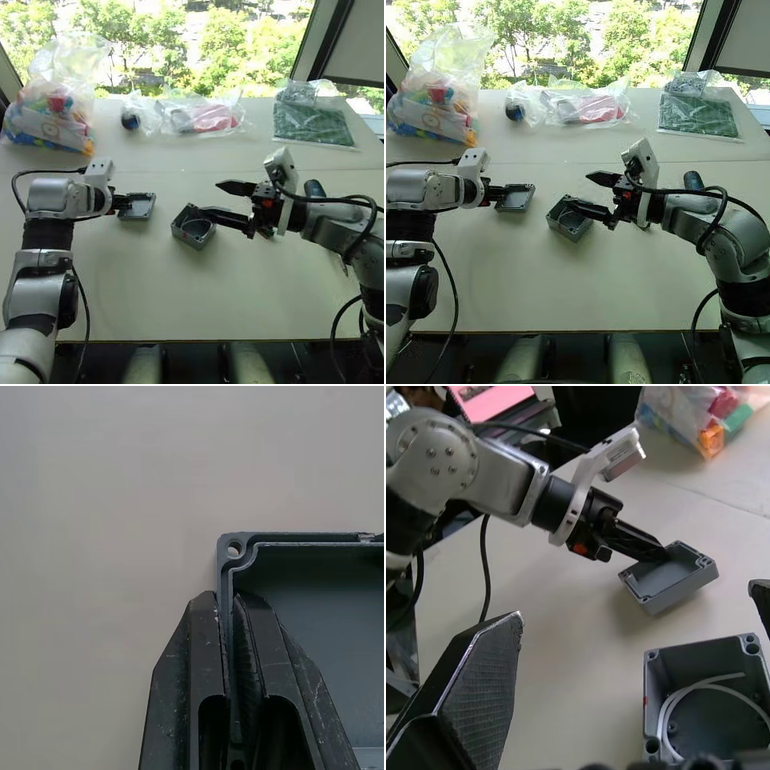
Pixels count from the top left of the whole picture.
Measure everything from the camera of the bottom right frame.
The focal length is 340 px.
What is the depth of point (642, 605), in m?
0.297
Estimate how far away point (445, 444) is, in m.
0.229
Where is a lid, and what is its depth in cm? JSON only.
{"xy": [671, 575], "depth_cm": 31.4}
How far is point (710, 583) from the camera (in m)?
0.316
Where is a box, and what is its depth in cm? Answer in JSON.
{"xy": [716, 697], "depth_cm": 21.0}
